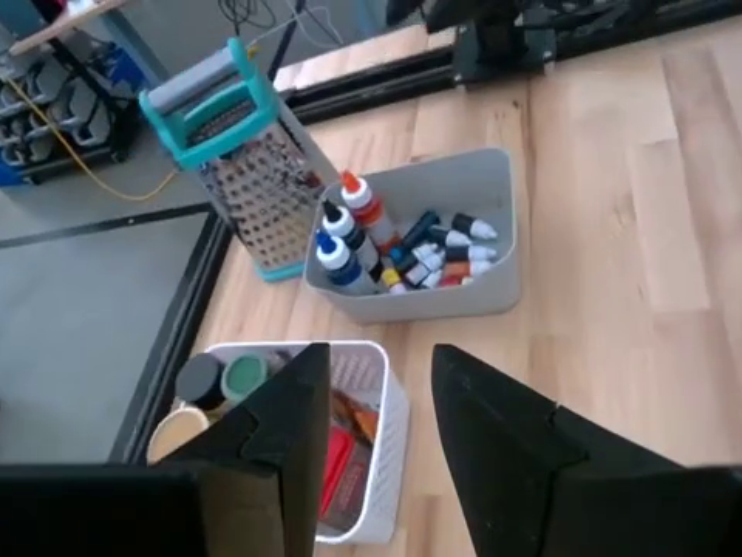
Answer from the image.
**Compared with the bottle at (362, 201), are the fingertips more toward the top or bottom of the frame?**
The fingertips are nearer the bottom of the frame than the bottle at (362, 201).

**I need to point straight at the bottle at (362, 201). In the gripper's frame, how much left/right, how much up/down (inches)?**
Aligning the claw with the bottle at (362, 201) in the gripper's own frame takes 0.5in to the right and 1.5in down.

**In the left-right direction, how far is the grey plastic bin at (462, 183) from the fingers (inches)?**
4.5in to the right to line up with the grey plastic bin at (462, 183).

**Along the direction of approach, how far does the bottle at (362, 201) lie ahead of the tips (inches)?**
15.4in along the approach axis.

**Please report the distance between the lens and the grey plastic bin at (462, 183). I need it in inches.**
19.8in, roughly.

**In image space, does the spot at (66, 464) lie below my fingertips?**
Yes.

